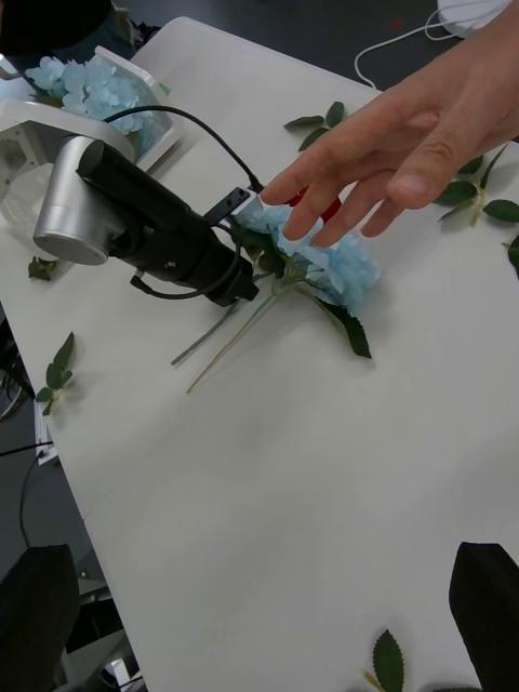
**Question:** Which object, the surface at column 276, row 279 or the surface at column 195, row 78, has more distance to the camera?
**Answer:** The surface at column 195, row 78 is further.

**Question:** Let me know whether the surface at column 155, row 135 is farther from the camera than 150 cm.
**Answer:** No

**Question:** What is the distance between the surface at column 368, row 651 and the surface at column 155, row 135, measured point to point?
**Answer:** approx 84.2 cm

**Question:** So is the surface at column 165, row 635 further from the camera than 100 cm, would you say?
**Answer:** No

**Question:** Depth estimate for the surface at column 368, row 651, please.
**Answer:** Depth: 37.6 cm.

